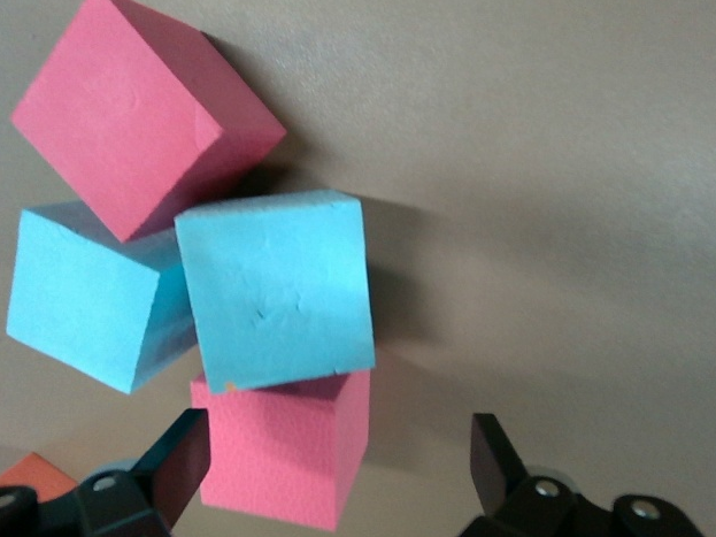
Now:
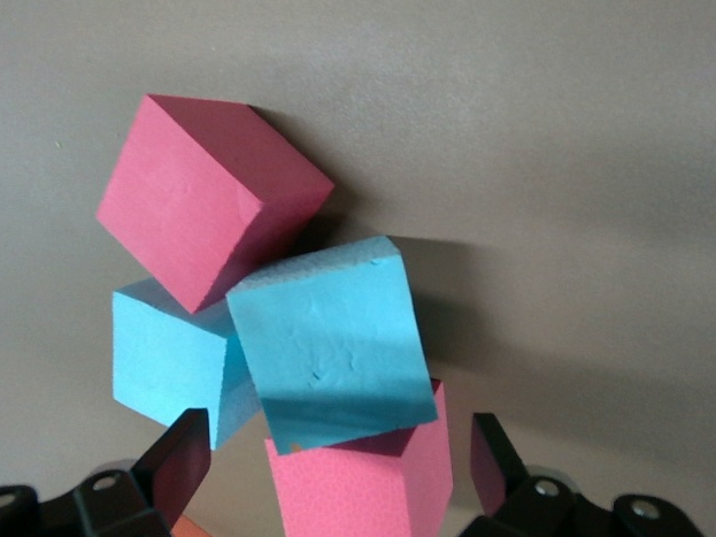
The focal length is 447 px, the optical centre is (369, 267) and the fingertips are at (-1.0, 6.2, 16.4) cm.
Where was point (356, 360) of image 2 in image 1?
[303, 302]
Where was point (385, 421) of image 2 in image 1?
[324, 365]
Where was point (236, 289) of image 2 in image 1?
[184, 215]
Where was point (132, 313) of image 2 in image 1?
[45, 236]
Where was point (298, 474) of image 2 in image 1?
[223, 418]
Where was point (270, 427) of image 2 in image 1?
[206, 364]
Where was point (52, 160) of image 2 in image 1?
out of view
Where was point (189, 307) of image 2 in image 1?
[119, 235]
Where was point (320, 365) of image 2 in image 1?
[266, 303]
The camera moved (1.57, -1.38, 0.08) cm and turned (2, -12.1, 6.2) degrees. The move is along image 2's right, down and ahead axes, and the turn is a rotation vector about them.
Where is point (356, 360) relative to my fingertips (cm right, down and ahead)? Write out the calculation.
In image 1: (303, 302)
Lens distortion: small
Without the rotation = (303, 302) rotated by (-2, 12.1, -6.2) degrees = (403, 319)
Parallax in x = 403 - 356 = 47 px
Pixels from centre = 403 - 369 = 34 px
Depth = (focal length * move right - pixels from centre * move ahead) / parallax = (447 * 1.57 - 34 * 0.08) / 47 = (701.79 - 2.72) / 47 = 699.07 / 47 = 14.9 cm
Right of the camera = (x - centre x) * depth / focal length = (356 - 369) * 14.9 / 447 = -0.4 cm
Down from the camera = (y - centre y) * depth / focal length = (360 - 267) * 14.9 / 447 = 3.1 cm
From the fingertips = (right, down, depth) - fingertips = (-0.4, 3.1, 14.9) - (-1.0, 6.2, 16.4) = (0.6, -3.1, -1.5) cm
Between the fingers? no
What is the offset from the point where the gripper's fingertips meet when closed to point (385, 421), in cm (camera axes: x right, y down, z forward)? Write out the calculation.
In image 1: (324, 365)
Lens distortion: small
Without the rotation = (324, 365) rotated by (-2, 12.1, -6.2) degrees = (430, 381)
Parallax in x = 430 - 385 = 45 px
Pixels from centre = 430 - 369 = 61 px
Depth = (focal length * move right - pixels from centre * move ahead) / parallax = (447 * 1.57 - 61 * 0.08) / 45 = (701.79 - 4.88) / 45 = 696.91 / 45 = 15.5 cm
Right of the camera = (x - centre x) * depth / focal length = (385 - 369) * 15.5 / 447 = 0.6 cm
Down from the camera = (y - centre y) * depth / focal length = (421 - 267) * 15.5 / 447 = 5.3 cm
From the fingertips = (right, down, depth) - fingertips = (0.6, 5.3, 15.5) - (-1.0, 6.2, 16.4) = (1.6, -0.9, -0.9) cm
Between the fingers? yes
